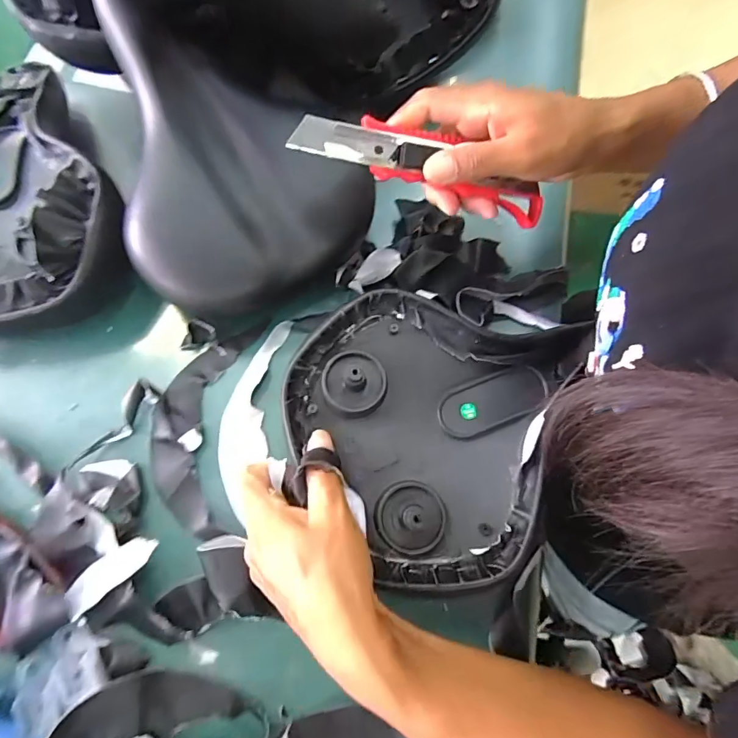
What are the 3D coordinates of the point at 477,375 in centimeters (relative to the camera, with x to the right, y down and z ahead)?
(7.1, 0.4, 30.2)

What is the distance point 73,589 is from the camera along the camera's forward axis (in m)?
0.295

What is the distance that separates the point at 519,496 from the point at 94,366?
0.322 m

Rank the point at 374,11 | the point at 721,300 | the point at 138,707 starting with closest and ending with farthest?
the point at 721,300 < the point at 138,707 < the point at 374,11

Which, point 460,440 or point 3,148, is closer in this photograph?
point 460,440

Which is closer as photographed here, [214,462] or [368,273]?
[214,462]

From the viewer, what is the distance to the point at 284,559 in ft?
0.790

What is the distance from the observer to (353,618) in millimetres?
222

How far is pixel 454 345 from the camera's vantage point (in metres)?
0.301

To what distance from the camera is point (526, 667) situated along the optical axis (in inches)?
10.01

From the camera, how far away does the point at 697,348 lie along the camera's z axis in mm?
198

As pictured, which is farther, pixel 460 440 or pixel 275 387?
pixel 275 387

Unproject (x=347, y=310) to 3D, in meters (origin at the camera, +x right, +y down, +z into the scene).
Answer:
(-0.014, -0.037, 0.294)

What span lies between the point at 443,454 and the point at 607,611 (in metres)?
0.266

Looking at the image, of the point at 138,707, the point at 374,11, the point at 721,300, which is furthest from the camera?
the point at 374,11

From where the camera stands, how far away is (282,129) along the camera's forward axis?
331mm

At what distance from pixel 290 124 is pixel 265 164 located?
0.125 ft

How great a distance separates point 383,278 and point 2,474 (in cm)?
31.7

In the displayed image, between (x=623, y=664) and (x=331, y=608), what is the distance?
0.692 metres

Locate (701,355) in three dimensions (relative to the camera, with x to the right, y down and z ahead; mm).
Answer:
(141, -6, 197)

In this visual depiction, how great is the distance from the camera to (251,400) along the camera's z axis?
0.347 metres

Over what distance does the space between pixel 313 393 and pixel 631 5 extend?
1.115 m

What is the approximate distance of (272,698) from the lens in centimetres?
28.9
